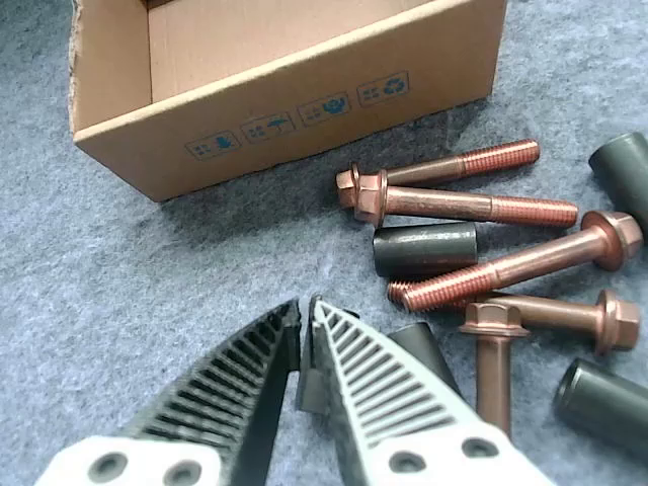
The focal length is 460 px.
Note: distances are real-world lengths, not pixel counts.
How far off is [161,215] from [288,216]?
6.0 cm

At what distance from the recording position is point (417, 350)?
0.462 ft

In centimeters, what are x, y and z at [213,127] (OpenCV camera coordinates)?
(-4.0, -4.1, 16.4)

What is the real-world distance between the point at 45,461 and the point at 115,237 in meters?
0.092

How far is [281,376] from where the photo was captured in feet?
0.381

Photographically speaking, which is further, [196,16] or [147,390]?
[196,16]

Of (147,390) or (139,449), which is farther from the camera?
(147,390)

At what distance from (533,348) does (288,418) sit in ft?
0.277

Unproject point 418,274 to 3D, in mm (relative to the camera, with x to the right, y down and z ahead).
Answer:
(33, 11, 156)

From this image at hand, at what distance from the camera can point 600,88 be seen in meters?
0.172

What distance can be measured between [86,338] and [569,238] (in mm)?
186

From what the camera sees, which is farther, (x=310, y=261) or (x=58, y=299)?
(x=58, y=299)

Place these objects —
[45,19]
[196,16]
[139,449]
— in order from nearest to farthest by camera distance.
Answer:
[139,449] → [196,16] → [45,19]

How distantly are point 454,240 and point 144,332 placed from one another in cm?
12.5

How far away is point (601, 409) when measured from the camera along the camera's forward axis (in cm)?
12.5

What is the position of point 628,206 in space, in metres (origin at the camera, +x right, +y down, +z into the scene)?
(0.096, -0.012, 0.144)

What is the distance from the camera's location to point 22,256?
215mm

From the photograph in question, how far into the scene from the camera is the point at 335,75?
154 mm

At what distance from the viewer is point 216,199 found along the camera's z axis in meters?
0.198

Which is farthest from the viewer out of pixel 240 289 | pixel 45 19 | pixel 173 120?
pixel 45 19

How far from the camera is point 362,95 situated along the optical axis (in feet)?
0.542

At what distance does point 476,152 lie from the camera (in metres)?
0.168

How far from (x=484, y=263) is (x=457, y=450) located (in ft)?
0.268
